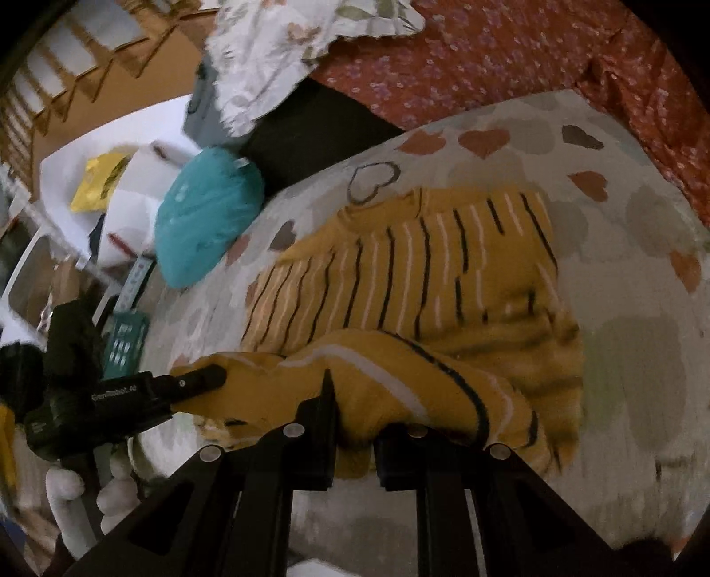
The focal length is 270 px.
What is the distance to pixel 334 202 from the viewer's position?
47.8 cm

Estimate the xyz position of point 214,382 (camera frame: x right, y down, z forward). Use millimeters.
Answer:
(-103, 59, 180)

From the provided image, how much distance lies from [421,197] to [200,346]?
49.3 cm

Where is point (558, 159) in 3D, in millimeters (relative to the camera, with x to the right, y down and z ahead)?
(299, -209, 264)

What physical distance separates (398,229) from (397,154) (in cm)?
23.2

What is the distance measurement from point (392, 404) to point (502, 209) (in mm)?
274

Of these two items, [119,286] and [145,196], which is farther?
[119,286]

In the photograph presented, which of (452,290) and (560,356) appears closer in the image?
(560,356)

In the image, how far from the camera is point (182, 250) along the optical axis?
0.574 metres

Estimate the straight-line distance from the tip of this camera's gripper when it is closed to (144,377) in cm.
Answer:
14.8

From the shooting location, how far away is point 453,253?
0.269 m

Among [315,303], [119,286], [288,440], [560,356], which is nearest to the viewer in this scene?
[288,440]

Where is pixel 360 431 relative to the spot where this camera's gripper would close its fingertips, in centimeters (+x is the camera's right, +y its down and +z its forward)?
(0.2, 0.3, -5.0)

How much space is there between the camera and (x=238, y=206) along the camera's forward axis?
1.871ft

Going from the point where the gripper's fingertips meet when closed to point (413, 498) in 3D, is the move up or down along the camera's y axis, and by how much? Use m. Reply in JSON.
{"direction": "down", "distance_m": 0.135}

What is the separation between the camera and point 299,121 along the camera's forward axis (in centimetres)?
50.9

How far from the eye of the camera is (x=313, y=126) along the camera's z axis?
1.695 ft

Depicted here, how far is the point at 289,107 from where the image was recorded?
0.477 m

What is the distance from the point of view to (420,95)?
422 millimetres

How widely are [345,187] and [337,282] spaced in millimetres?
246

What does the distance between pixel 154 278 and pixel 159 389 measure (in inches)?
30.38

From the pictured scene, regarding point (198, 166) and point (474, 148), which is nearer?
point (474, 148)

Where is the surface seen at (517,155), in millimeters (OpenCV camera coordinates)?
(247, -222, 305)

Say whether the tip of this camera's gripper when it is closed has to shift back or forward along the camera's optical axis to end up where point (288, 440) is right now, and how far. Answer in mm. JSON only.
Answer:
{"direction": "back", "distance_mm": 62}

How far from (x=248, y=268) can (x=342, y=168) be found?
0.294 metres

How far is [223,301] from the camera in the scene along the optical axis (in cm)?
53.7

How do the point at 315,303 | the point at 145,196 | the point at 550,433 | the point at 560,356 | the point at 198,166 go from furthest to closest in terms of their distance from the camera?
the point at 145,196
the point at 198,166
the point at 315,303
the point at 560,356
the point at 550,433
